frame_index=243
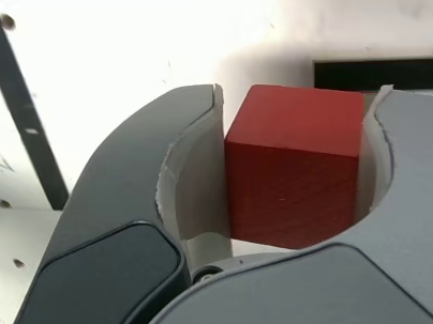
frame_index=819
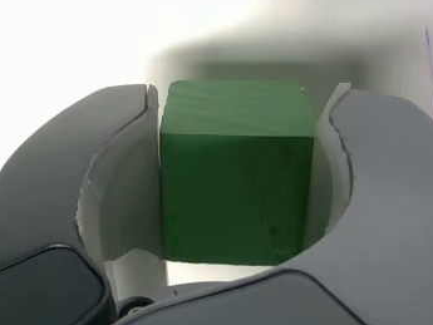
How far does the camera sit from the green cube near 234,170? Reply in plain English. Seen from the camera, the green cube near 234,170 lies at a depth of 11.5 centimetres.
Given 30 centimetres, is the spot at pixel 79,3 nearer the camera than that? yes
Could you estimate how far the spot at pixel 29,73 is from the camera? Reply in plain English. In this image, the depth of the spot at pixel 29,73 is roughly 18.8 centimetres.
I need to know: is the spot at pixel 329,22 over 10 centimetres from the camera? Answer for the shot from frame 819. yes
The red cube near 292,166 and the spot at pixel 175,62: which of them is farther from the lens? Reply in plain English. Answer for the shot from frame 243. Between the red cube near 292,166 and the spot at pixel 175,62, the more distant from the lens is the spot at pixel 175,62.
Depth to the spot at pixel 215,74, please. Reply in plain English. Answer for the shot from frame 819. The z-distance from the camera to the spot at pixel 215,74 is 18.6 centimetres.
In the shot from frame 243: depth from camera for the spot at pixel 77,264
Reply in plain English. Along the camera's viewing axis, the spot at pixel 77,264 is 7.1 centimetres out.
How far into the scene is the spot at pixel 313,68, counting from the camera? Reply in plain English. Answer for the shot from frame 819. Looking through the camera, the spot at pixel 313,68 is about 18.4 centimetres away.
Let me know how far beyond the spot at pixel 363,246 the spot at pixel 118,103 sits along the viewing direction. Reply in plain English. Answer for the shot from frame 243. The camera's distance to the spot at pixel 118,103 is greater than its distance to the spot at pixel 363,246 by 18.3 centimetres.
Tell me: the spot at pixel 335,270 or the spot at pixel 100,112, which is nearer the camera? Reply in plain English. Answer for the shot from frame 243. Of the spot at pixel 100,112 and the spot at pixel 335,270, the one nearer the lens is the spot at pixel 335,270.
